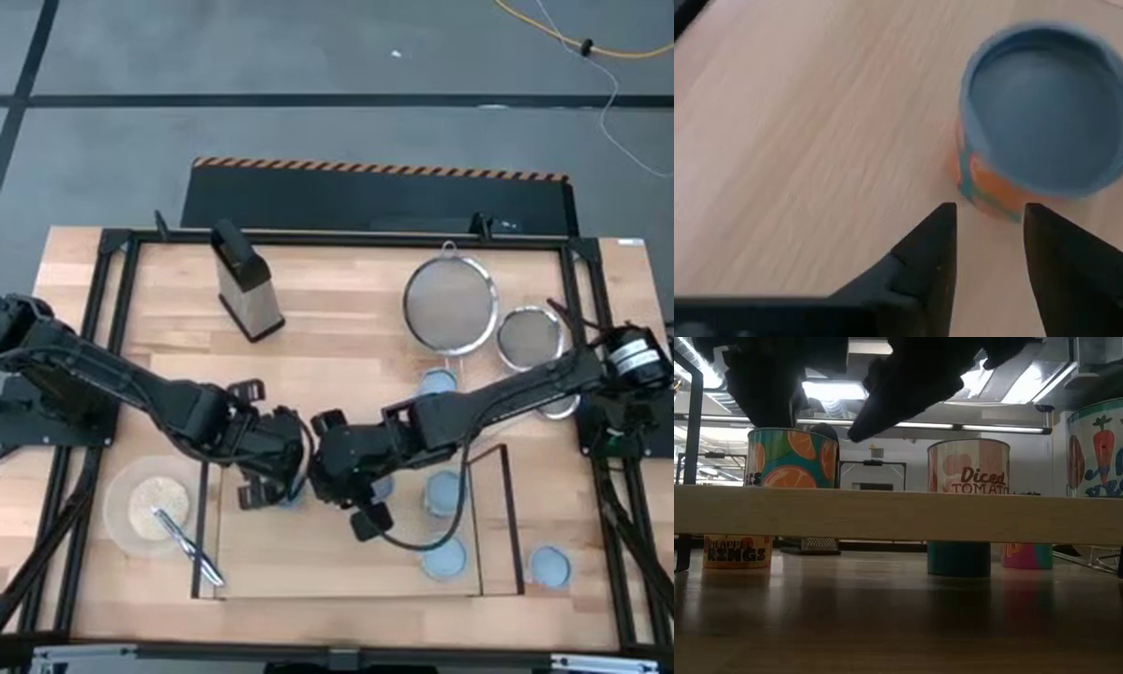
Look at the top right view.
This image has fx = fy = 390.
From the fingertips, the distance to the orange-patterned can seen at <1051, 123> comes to 5 cm.
